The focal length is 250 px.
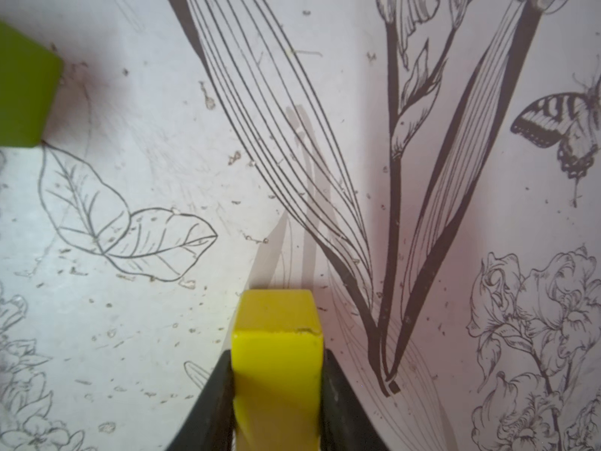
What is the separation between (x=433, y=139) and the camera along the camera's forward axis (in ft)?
0.405

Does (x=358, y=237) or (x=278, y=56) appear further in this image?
(x=358, y=237)

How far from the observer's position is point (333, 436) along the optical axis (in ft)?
0.252

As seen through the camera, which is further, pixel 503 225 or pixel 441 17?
pixel 503 225

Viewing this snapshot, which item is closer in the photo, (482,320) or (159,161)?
(159,161)

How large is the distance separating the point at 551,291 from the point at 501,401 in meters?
0.074

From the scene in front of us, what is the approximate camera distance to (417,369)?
0.152 metres

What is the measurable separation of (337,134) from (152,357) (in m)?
0.120

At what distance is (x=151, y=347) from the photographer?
104 millimetres

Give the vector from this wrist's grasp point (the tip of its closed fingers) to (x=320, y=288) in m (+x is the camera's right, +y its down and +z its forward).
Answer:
(0.018, -0.021, 0.027)

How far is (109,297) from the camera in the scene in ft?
0.312

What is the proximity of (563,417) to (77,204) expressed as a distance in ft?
1.062

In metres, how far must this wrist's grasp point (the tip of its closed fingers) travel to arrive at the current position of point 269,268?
0.036

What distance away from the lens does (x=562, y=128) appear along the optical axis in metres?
0.145

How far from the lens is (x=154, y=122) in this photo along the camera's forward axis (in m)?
0.087

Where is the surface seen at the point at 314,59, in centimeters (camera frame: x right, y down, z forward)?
(0.5, -6.1, 10.0)

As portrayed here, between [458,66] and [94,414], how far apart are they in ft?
0.704

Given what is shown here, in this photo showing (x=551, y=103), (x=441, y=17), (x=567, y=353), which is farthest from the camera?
(x=567, y=353)

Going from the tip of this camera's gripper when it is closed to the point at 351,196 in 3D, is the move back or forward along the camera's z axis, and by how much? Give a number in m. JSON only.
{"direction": "forward", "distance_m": 0.021}

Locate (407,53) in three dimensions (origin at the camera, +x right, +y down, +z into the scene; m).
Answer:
(0.045, -0.068, 0.111)

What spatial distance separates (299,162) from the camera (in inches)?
4.19

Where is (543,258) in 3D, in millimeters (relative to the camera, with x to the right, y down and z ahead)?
(140, 18, 162)

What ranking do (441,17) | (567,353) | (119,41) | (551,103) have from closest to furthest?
1. (119,41)
2. (441,17)
3. (551,103)
4. (567,353)

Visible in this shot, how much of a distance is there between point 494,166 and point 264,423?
151 mm

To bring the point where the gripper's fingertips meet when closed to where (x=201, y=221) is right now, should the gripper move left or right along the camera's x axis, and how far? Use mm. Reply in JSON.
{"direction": "left", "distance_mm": 32}

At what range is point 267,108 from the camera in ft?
0.323

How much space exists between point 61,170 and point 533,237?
229 mm
